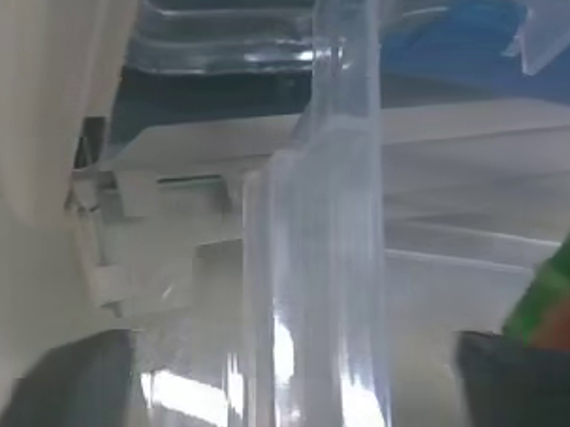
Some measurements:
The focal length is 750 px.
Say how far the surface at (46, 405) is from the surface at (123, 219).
About 91 mm.
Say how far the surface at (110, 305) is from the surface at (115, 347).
About 70 mm.
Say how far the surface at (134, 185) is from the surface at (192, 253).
About 20 mm.
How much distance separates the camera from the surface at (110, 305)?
Estimated at 159 mm.
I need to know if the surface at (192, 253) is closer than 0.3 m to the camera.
Yes
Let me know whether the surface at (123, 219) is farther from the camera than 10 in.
No
